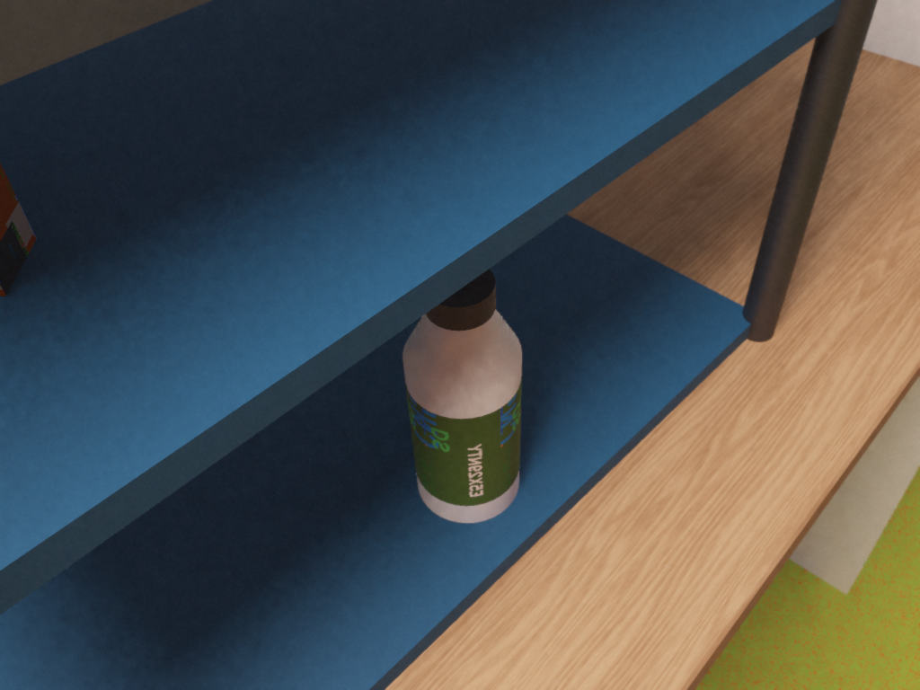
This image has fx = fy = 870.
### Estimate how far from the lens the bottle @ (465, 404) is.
14.6in.

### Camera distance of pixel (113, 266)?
10.6in.

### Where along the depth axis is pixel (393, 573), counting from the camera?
16.4in.

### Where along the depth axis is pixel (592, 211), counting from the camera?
24.8in.

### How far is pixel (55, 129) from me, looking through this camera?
12.8in.

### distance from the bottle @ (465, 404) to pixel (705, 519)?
6.2in.

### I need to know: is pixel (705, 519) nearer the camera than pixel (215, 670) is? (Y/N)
N.

